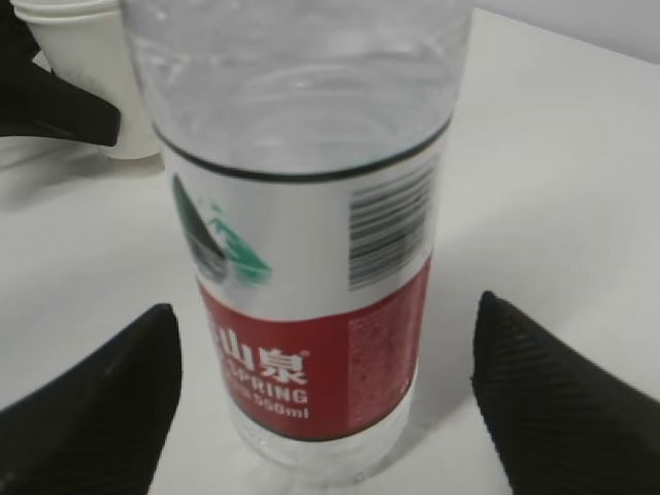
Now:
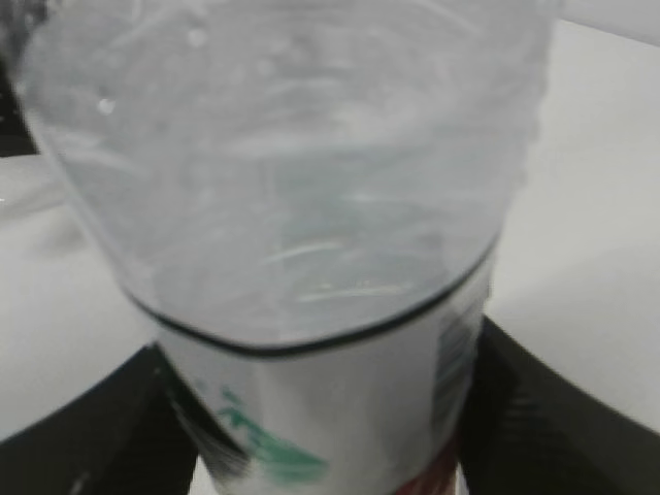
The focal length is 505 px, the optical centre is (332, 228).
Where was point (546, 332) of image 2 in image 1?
[447, 255]
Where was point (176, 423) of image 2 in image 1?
on the gripper
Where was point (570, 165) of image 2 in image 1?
[472, 128]
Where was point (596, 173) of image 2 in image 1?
[492, 134]
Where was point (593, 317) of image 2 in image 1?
[484, 242]
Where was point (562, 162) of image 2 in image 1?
[466, 125]
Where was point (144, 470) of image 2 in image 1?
on the gripper
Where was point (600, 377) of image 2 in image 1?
[487, 285]
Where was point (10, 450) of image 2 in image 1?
on the gripper
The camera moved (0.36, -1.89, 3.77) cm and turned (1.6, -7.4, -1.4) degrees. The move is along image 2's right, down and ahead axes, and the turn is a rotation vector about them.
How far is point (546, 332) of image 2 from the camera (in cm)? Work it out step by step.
In image 1: (447, 255)
Lens distortion: small
Corrected for the turn = (447, 255) rotated by (-1.6, 7.4, 1.4) degrees = (517, 274)
Shift in y = 274 − 332 = -58 px
Pixels from centre = 274 − 228 = 46 px
Depth = (focal length × move down − pixels from centre × move ahead) ÷ shift = (505 × (-1.89) − 46 × 3.77) ÷ (-58) = (-954.45 − 173.42) ÷ (-58) = -1127.87 ÷ (-58) = 19.4 cm
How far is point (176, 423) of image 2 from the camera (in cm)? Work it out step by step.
In image 1: it moves with the camera, so can't triangulate
Depth by eye ≈ 9.4 cm
